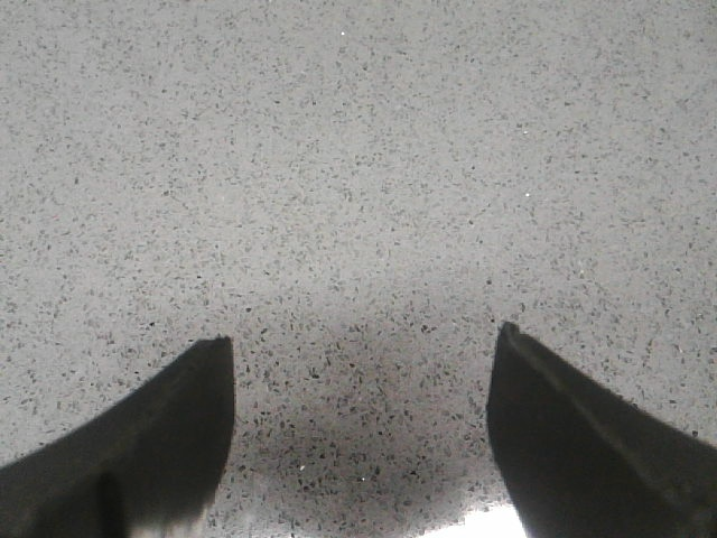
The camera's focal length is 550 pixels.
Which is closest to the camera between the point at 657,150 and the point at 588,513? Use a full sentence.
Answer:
Between the point at 657,150 and the point at 588,513, the one more in the foreground is the point at 588,513.
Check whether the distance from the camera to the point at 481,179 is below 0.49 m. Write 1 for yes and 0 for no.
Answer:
1
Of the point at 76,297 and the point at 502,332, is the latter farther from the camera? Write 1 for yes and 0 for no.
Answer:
0
